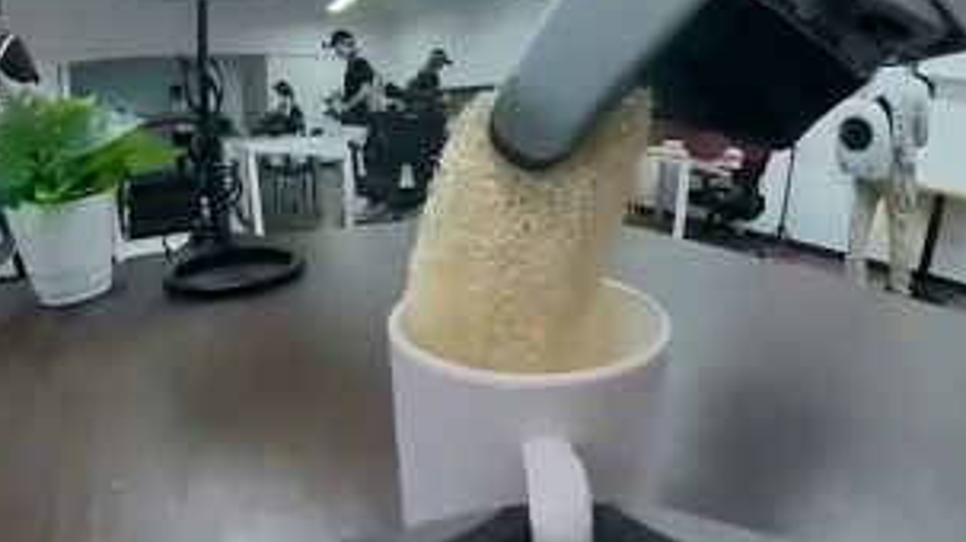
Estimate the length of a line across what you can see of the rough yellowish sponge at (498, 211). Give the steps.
Real span ≈ 5.4 cm
Edges: (431, 189), (609, 248)
Span in pixels = √((609 - 431)² + (248 - 189)²) = 188 px
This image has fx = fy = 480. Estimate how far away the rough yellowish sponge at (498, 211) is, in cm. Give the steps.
Depth = focal length × real span / span in pixels = 480 × 5.4 / 188 = 13.8 cm
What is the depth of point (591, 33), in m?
0.107
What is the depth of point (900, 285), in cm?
240.0
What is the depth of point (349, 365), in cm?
28.8
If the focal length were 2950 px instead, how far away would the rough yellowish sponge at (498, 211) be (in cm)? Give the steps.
Depth = focal length × real span / span in pixels = 2950 × 5.4 / 188 = 84.7 cm
